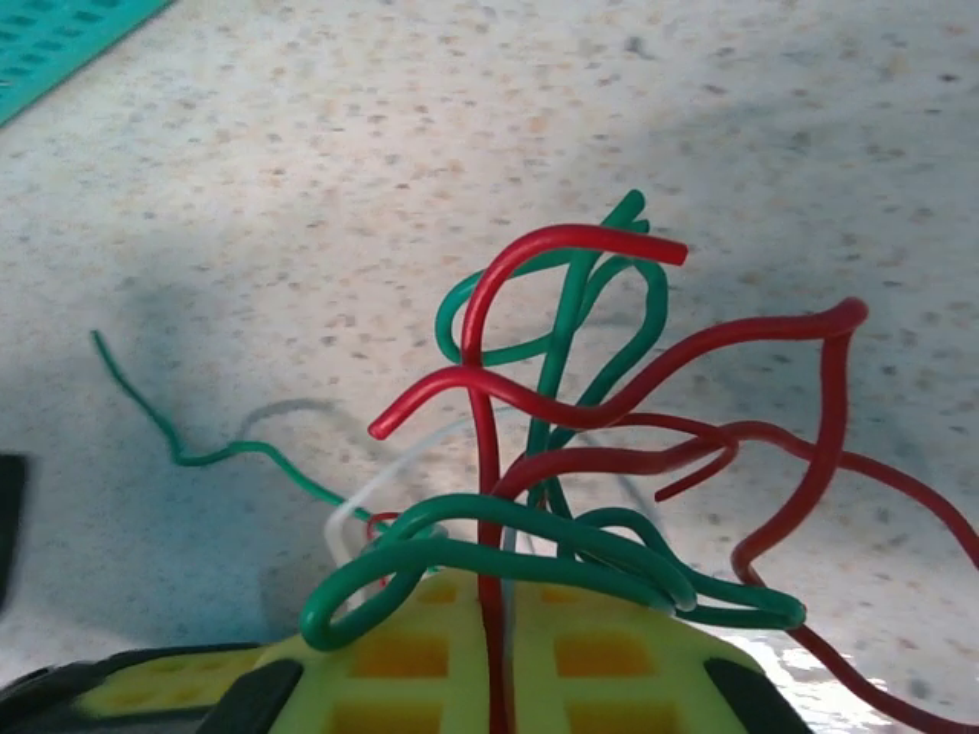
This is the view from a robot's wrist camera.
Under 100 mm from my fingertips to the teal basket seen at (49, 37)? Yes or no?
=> no
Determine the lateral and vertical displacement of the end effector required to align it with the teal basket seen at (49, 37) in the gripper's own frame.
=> 145 mm to the left, 85 mm up
